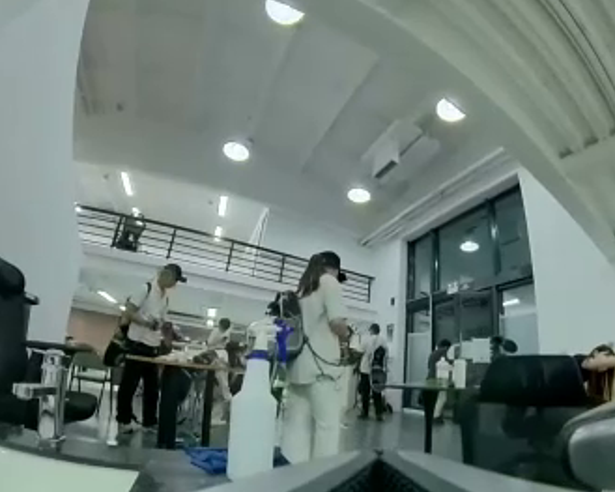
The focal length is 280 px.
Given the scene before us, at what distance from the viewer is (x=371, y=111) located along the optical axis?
5.199 metres

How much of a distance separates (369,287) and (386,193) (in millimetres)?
2422

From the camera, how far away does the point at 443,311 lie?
532.5 cm

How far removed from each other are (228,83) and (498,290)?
618.4 cm

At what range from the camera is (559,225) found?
10.405ft

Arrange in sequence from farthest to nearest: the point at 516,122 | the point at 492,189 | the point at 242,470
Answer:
1. the point at 492,189
2. the point at 516,122
3. the point at 242,470

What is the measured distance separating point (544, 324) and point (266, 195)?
6.528 meters

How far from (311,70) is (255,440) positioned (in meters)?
5.458

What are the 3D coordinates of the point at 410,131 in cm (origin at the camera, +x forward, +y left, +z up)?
(510.7, -181.4, 222.2)

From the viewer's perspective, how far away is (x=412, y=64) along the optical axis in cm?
139.0

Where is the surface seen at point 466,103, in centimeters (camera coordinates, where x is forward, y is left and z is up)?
(149.1, -87.6, 89.9)

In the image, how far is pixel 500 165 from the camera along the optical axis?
451.7 cm

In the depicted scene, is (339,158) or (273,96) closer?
(273,96)

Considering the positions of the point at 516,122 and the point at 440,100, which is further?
the point at 440,100

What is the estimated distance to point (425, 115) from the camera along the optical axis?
4903 mm

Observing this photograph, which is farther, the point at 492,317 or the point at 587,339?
the point at 492,317

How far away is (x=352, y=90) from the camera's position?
492.1 cm

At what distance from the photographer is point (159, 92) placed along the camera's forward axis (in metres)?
5.498

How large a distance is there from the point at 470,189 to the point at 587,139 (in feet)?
12.302

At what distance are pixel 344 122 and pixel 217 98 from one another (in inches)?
97.86

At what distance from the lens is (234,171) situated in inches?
281.49

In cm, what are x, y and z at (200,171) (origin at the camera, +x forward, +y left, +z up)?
(696.6, 253.1, 180.4)

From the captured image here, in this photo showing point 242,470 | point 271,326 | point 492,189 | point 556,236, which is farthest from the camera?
point 492,189
